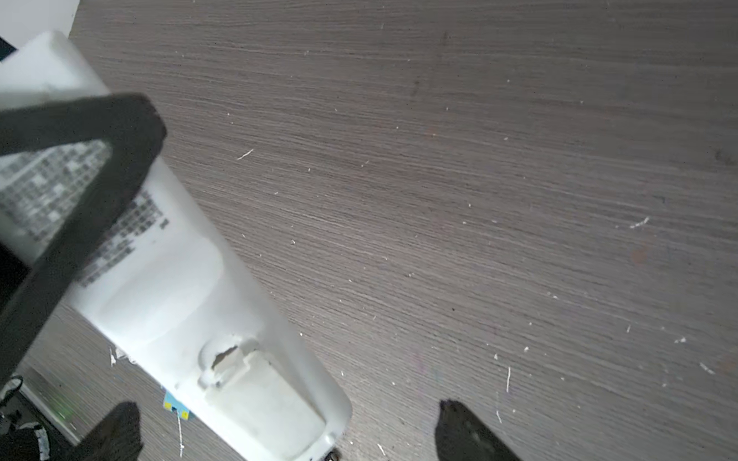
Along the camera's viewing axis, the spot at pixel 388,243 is 346mm out.
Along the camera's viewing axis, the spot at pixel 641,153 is 308mm out.
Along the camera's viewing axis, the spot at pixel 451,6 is 356mm out.
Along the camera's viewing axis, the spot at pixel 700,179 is 299mm out.
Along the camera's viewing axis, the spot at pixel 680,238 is 298mm out.
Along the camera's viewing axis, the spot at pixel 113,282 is 102mm out.
